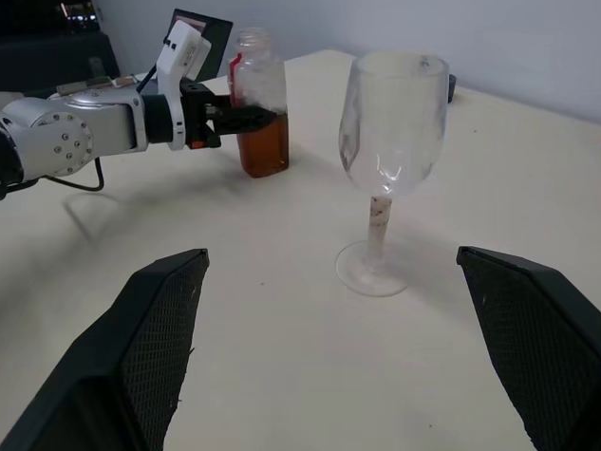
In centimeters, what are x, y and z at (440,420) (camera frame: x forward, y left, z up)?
(22.2, -8.3, -11.6)

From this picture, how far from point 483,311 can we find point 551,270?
0.020 m

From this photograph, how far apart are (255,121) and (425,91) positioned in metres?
0.226

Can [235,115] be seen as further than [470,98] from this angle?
No

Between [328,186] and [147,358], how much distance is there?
0.367m

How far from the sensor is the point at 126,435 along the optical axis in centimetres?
6.1

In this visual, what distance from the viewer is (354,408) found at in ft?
0.750

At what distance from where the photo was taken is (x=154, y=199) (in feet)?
1.336

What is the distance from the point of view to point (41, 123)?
0.957 feet

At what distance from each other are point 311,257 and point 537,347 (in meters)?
0.262

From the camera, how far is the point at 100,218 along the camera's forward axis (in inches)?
15.12

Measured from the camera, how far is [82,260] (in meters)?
0.338

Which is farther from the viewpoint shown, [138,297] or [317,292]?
[317,292]

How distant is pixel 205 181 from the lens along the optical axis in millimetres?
434

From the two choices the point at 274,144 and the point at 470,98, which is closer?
the point at 274,144

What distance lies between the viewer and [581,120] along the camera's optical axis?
1.806 ft

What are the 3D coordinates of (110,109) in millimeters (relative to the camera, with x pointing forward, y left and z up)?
(327, 169, 103)

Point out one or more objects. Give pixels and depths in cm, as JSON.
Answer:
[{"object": "drink", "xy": [265, 148], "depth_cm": 42.2}]
